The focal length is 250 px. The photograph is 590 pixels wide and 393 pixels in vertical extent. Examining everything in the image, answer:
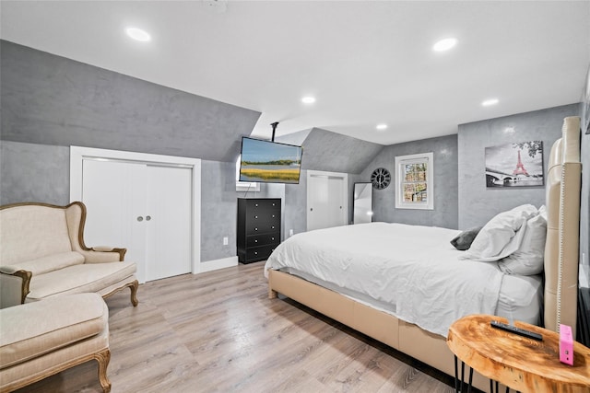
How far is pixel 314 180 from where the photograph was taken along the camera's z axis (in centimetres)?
592

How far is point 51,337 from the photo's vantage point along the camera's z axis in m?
1.44

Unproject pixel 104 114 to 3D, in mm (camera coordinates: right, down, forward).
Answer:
(-2215, -955, 2904)

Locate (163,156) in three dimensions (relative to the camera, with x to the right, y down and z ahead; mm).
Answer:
(-1977, -596, 3756)

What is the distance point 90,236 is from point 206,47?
9.34ft

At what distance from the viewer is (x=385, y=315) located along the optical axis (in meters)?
1.98

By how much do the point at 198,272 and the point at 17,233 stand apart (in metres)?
2.20

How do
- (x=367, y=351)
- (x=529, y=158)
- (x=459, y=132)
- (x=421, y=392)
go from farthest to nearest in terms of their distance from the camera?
(x=459, y=132) > (x=529, y=158) > (x=367, y=351) > (x=421, y=392)

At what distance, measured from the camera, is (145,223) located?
12.1 ft

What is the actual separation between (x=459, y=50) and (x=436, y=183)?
12.2 ft

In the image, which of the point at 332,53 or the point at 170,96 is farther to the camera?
the point at 170,96

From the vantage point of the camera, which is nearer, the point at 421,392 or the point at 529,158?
the point at 421,392

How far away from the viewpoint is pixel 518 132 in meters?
3.71

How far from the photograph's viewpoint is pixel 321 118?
13.2 feet

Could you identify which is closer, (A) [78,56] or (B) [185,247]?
(A) [78,56]

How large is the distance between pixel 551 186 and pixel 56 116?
4.23 metres

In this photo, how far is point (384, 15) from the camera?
5.54 feet

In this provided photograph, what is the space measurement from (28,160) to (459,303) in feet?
14.1

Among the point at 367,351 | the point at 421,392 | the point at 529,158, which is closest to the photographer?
the point at 421,392

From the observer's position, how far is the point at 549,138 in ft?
11.4

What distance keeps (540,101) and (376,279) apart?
3374mm

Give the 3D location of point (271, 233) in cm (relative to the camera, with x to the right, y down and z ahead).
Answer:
(-47, 73, 495)

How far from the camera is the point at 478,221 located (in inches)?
159
